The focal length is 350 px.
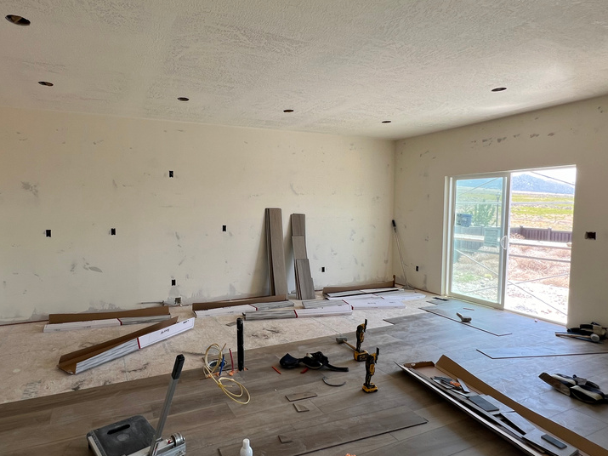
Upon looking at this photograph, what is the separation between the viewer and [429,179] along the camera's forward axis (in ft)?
21.5

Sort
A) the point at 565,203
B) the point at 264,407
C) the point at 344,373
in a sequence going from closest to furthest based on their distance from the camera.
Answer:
the point at 264,407 < the point at 344,373 < the point at 565,203

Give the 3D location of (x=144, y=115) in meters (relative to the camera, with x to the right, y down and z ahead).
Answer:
(-2.26, -1.58, 4.59)

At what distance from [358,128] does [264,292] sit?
3157mm

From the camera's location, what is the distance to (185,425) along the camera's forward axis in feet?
7.70

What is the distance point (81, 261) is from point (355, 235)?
15.4 ft

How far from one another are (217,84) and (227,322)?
2.96 m

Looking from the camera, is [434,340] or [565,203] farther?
[565,203]

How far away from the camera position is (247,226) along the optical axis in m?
5.70

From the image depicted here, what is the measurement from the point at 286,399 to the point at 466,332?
2777mm

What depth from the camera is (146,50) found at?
264 cm

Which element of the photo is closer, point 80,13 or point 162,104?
point 80,13

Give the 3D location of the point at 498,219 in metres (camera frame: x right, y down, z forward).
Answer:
(2.85, -0.13, 5.72)

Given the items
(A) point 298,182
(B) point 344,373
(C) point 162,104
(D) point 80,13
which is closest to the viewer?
(D) point 80,13

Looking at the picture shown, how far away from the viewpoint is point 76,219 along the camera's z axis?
439cm

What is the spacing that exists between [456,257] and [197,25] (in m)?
5.51

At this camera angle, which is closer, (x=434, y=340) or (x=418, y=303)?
(x=434, y=340)

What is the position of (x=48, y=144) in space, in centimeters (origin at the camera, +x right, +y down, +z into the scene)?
(-340, -111, 416)

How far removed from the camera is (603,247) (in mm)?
4590

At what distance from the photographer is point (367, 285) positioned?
268 inches

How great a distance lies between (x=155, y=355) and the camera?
3.43 meters

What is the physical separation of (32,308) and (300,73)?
14.7 feet

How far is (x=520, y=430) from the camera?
8.27 feet
